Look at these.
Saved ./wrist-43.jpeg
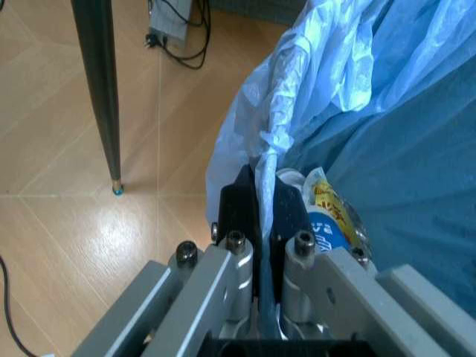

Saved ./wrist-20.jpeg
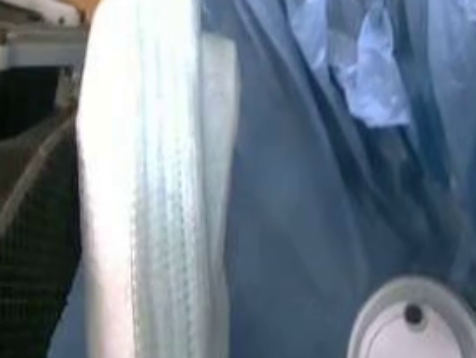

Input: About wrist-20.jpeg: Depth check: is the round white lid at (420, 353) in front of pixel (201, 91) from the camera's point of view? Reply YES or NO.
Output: NO
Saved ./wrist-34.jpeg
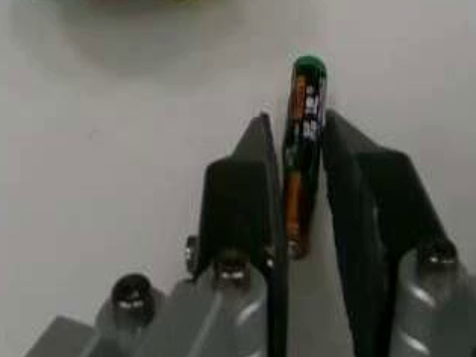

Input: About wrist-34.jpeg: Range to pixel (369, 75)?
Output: approximately 5.2 inches
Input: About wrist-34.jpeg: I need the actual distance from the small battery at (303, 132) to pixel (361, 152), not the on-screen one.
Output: approximately 0.9 inches
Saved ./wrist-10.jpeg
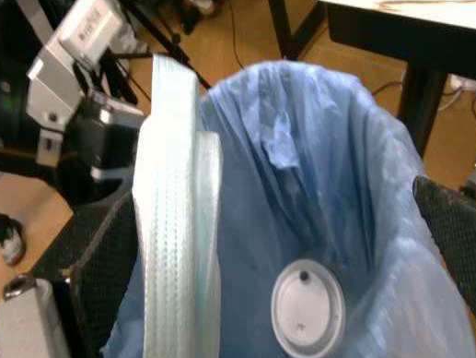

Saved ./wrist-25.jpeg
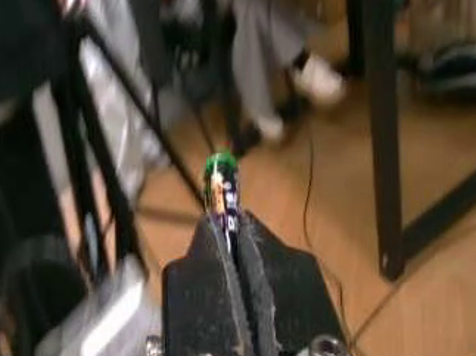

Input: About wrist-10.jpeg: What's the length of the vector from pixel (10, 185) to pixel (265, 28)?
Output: approximately 67.0 inches
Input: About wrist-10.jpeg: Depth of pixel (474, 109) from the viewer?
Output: approximately 39.3 inches
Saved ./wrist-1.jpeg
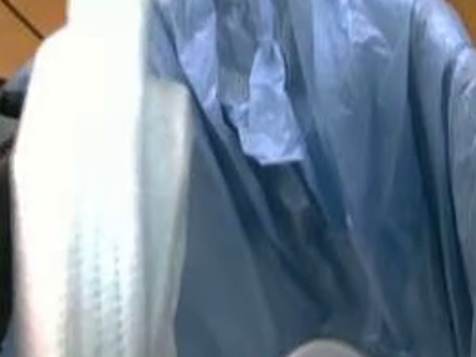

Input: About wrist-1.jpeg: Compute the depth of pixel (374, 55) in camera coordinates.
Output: approximately 7.8 inches
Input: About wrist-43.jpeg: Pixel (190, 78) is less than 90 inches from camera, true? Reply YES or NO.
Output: YES
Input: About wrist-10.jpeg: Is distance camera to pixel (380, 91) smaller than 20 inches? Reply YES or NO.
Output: NO
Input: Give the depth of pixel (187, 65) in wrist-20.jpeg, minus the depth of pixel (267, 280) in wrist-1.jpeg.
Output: -8.5 inches
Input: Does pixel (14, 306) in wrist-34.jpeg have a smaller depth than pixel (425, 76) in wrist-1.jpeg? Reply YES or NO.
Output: YES
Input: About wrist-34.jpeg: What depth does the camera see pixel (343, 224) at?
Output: approximately 4.3 inches
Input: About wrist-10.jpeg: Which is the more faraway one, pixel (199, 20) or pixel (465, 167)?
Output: pixel (199, 20)
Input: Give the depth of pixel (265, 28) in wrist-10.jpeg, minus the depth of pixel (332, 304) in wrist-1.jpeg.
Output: 54.4 inches
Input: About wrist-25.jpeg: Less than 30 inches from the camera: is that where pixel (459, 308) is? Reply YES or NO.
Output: NO
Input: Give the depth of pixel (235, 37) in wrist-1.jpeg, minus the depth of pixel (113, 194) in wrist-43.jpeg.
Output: -20.5 inches
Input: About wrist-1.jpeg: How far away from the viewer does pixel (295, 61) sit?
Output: approximately 9.1 inches
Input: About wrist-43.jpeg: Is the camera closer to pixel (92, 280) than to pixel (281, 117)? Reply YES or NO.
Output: NO
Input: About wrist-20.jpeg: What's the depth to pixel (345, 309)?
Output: approximately 12.9 inches
